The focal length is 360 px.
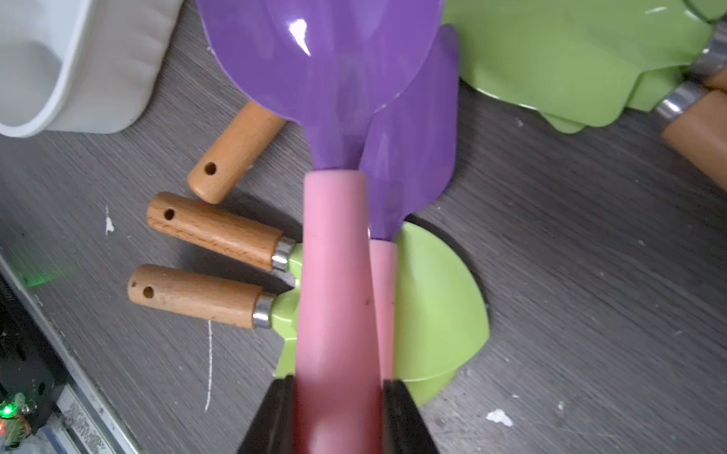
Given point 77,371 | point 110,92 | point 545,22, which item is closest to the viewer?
point 545,22

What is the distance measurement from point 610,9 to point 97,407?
387 millimetres

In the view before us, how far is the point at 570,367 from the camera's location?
171 mm

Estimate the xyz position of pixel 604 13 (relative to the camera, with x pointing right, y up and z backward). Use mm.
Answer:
(95, 80, -140)

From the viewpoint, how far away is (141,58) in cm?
21.2

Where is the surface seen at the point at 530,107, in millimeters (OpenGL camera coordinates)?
(74, 50, -159)

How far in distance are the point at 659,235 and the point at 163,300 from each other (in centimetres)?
24.5

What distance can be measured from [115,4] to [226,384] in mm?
218

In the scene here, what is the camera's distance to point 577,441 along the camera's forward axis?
17.3cm

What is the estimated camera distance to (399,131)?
0.162m

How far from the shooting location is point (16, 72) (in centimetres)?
24.9

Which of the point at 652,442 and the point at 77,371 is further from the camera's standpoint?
the point at 77,371

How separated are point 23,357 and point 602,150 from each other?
0.420 m

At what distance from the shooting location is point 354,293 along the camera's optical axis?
8.9 centimetres

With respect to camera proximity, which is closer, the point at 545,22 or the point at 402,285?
the point at 545,22

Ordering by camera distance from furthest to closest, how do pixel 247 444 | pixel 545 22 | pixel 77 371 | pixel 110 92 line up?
pixel 77 371 → pixel 110 92 → pixel 545 22 → pixel 247 444

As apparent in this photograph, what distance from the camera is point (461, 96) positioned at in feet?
0.576

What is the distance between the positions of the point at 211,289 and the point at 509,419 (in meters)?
0.165

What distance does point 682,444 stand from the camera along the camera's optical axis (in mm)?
160

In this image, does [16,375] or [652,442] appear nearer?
[652,442]

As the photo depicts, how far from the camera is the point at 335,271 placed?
3.47 inches

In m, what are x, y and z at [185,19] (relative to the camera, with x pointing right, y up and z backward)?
(-0.121, 0.132, -0.226)

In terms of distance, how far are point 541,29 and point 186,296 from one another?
0.708 ft
